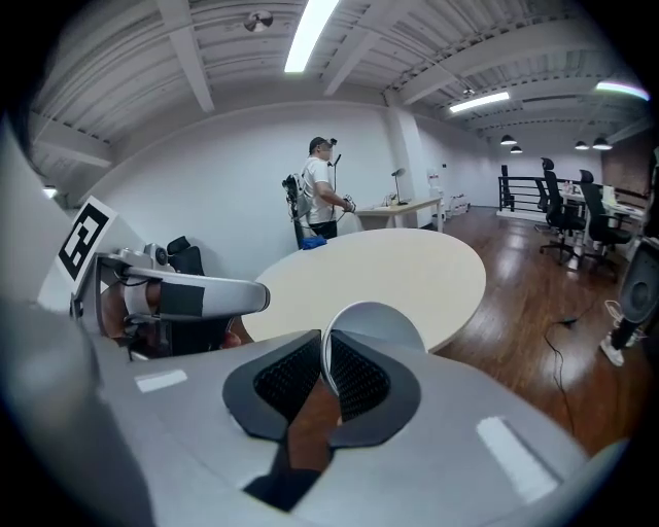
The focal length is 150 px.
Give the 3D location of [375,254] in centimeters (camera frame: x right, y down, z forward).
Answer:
(18.9, -1.7, 64.0)

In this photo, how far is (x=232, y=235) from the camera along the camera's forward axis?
176.4 centimetres

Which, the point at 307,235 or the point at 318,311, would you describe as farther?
the point at 307,235

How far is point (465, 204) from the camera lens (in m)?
3.35

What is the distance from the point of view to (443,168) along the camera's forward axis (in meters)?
2.97

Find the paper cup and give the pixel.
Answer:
[378,321]

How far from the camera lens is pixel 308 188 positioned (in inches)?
49.16

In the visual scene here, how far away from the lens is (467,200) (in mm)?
3485

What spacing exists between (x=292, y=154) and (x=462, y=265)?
214.8 cm

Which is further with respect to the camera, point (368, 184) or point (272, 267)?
point (368, 184)

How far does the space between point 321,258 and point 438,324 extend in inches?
22.75

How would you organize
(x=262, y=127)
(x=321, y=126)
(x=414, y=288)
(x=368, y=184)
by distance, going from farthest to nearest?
(x=368, y=184) > (x=321, y=126) > (x=262, y=127) > (x=414, y=288)

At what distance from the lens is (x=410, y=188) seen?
2451 millimetres

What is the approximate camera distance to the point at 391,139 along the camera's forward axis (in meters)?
2.26

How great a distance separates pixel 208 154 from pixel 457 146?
5.63m

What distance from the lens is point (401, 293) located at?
1.209ft

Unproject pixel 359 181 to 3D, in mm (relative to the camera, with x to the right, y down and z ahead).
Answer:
(452, -1189, 2228)

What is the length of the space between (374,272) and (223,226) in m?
1.95
